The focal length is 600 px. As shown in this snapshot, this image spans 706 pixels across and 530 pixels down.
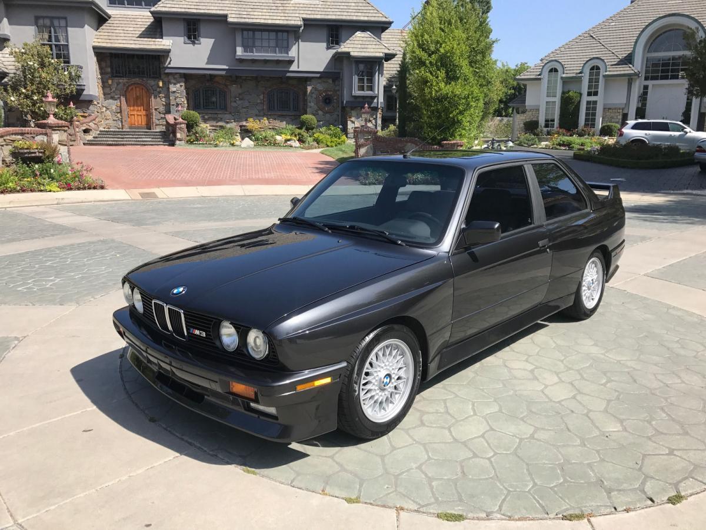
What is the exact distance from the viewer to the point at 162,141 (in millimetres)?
30297

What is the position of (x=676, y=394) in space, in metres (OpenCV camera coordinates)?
(2.42, 0.96, 4.47)

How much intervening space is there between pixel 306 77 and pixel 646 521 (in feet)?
111

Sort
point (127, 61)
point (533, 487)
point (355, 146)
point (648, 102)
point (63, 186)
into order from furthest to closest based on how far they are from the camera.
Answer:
point (648, 102) > point (127, 61) > point (355, 146) > point (63, 186) > point (533, 487)

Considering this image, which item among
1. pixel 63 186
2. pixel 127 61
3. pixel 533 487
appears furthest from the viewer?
pixel 127 61

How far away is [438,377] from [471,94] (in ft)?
60.4

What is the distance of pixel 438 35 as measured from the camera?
21.0 m

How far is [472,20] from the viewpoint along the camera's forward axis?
23.3m

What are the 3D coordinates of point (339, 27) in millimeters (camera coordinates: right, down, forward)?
(-798, -13706, 34562)

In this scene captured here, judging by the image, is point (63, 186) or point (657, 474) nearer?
point (657, 474)

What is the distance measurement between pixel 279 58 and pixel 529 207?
102 ft

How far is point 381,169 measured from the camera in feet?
16.3

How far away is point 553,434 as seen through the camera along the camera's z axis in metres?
3.87

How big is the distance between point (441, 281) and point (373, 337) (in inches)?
28.9

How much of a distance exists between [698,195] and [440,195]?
15535 mm

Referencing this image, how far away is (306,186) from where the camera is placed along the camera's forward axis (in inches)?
746

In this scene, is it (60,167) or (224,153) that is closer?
(60,167)

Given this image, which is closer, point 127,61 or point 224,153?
point 224,153

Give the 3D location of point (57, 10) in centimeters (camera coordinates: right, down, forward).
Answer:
(-1475, -1266, 2986)

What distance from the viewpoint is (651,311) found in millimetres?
6406

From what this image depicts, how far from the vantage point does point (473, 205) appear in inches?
177

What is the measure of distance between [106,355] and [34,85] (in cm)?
2781

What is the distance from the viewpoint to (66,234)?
414 inches
